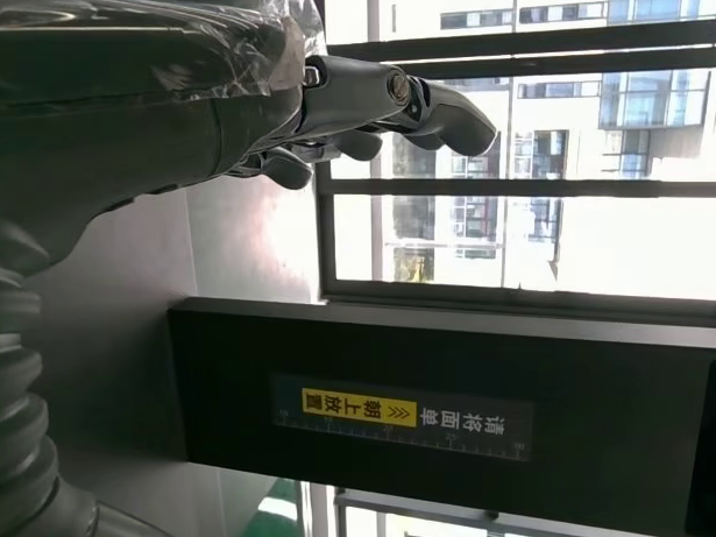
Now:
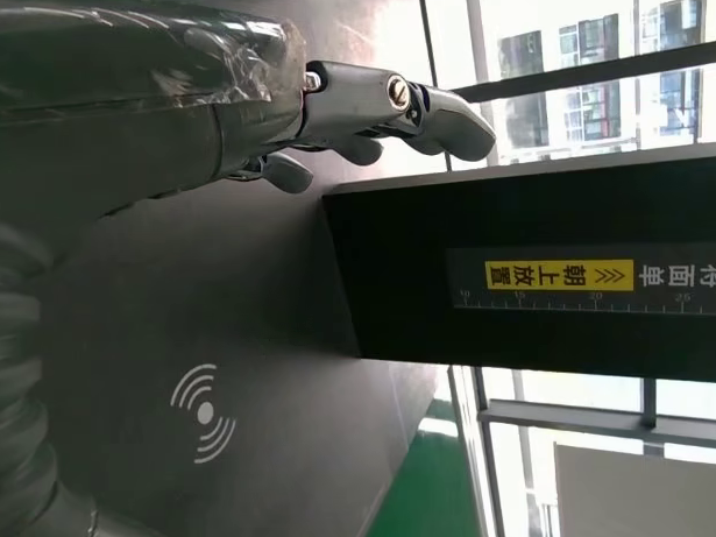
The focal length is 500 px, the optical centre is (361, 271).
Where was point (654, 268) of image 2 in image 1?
[431, 411]
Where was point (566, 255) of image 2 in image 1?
[367, 392]
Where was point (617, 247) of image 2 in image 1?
[406, 391]
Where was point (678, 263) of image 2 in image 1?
[448, 409]
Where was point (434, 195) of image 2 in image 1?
[265, 325]
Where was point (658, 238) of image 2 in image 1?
[434, 387]
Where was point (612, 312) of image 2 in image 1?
[400, 443]
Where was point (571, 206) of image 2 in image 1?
[371, 353]
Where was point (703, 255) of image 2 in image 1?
[465, 405]
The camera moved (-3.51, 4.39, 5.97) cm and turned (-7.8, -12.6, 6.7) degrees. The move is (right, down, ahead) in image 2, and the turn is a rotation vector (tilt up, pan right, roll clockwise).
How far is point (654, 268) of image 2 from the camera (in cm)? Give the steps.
In image 1: (431, 411)
Lens distortion: small
Without the rotation = (431, 411) rotated by (7.8, 12.6, -6.7) degrees = (558, 330)
Parallax in x = 558 - 654 = -96 px
Pixels from centre = 558 - 361 = 197 px
Depth = (focal length * move right - pixels from centre * move ahead) / parallax = (500 * (-3.51) - 197 * 5.97) / (-96) = (-1755 - 1176.09) / (-96) = -2931.09 / (-96) = 30.5 cm
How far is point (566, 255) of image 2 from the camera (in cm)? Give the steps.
In image 1: (367, 392)
Lens distortion: small
Without the rotation = (367, 392) rotated by (7.8, 12.6, -6.7) degrees = (488, 316)
Parallax in x = 488 - 566 = -78 px
Pixels from centre = 488 - 361 = 127 px
Depth = (focal length * move right - pixels from centre * move ahead) / parallax = (500 * (-3.51) - 127 * 5.97) / (-78) = (-1755 - 758.19) / (-78) = -2513.19 / (-78) = 32.2 cm
